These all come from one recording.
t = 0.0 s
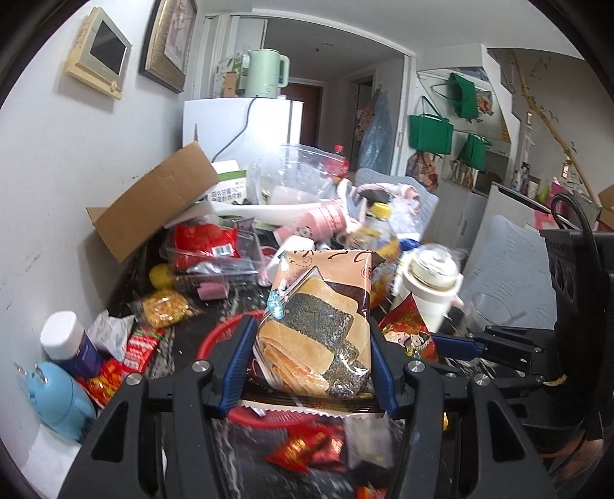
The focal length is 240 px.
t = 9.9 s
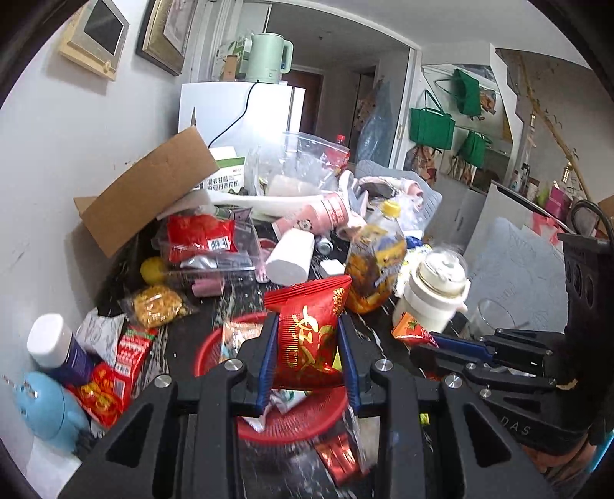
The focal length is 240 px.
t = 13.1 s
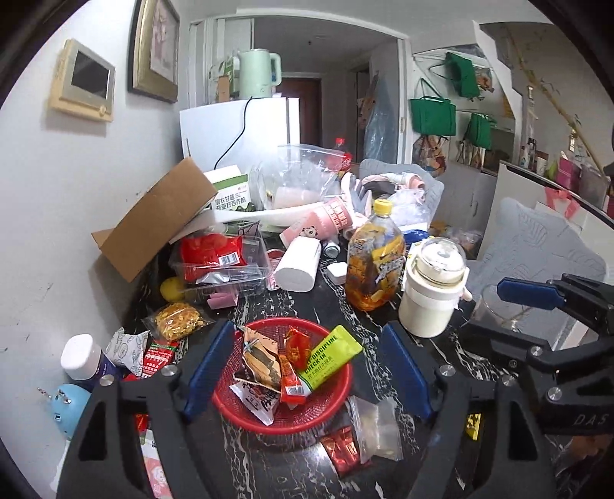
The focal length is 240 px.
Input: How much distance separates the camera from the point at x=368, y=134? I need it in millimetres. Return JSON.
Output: {"estimate_mm": 1954}
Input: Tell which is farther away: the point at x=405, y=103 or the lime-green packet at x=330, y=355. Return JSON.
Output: {"estimate": "point at x=405, y=103"}
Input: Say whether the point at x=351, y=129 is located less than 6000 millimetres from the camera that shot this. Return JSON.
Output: {"estimate": true}
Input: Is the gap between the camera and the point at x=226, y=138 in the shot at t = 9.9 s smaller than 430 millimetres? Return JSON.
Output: {"estimate": false}
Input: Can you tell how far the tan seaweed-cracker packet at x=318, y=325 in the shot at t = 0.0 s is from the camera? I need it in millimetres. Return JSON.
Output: {"estimate_mm": 105}
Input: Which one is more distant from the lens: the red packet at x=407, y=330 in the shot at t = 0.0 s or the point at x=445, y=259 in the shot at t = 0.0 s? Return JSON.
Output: {"estimate": "point at x=445, y=259 in the shot at t = 0.0 s"}
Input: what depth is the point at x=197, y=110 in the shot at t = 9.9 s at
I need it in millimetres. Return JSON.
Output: {"estimate_mm": 706}
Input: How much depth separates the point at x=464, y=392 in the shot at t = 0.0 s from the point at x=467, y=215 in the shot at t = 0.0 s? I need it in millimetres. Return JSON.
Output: {"estimate_mm": 1664}
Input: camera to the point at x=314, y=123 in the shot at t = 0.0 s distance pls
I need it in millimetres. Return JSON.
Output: {"estimate_mm": 3434}
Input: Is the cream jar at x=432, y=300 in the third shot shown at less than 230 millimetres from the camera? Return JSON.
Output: {"estimate": false}
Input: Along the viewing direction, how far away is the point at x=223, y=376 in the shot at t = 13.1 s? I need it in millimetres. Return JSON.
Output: {"estimate_mm": 275}
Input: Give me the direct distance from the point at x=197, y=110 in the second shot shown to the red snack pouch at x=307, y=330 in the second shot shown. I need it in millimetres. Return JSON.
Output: {"estimate_mm": 957}
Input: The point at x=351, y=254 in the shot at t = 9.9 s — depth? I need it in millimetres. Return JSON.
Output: {"estimate_mm": 383}
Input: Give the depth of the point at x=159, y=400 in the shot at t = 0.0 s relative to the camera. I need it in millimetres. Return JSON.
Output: {"estimate_mm": 61}
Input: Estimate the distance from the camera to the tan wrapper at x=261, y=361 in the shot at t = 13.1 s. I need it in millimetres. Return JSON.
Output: {"estimate_mm": 271}
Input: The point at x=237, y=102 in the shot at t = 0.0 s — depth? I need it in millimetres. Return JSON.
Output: {"estimate_mm": 769}
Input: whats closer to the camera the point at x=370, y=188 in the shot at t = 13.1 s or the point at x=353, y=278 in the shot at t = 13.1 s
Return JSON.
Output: {"estimate": "point at x=353, y=278 in the shot at t = 13.1 s"}
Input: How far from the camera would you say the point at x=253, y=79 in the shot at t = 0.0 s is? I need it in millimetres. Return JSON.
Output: {"estimate_mm": 765}
